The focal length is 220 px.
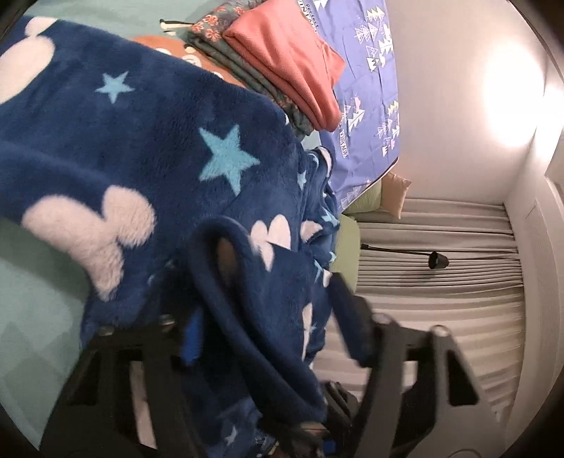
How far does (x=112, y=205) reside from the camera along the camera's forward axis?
6.9 cm

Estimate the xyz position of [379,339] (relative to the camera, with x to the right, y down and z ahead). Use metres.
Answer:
(0.040, 0.043, 0.064)

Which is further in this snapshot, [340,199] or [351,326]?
[340,199]

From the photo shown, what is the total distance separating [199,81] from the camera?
125 millimetres

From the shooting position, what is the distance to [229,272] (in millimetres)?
91

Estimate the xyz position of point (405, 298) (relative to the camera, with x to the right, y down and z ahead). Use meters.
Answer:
(0.959, 0.555, 1.282)

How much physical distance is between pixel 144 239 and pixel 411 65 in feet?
4.631

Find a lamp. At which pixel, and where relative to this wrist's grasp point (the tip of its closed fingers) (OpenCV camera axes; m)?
(437,260), offset (1.113, 0.226, 1.002)

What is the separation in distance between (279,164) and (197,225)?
0.358 feet

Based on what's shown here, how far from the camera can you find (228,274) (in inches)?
3.55

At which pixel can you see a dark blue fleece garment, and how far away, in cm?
[148,147], 9.9 cm

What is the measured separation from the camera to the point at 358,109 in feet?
2.814

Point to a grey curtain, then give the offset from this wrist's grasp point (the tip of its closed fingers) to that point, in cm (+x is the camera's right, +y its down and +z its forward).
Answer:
[441,281], offset (123.3, 39.8, 105.5)

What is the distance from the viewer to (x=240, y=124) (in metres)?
0.151

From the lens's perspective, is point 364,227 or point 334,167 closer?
point 334,167

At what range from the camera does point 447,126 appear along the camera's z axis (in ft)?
3.303

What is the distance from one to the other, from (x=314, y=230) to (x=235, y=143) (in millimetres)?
172

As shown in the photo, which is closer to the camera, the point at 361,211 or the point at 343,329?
the point at 343,329

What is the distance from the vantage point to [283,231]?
8.90 inches

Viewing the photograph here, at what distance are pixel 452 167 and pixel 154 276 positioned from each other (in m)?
1.935
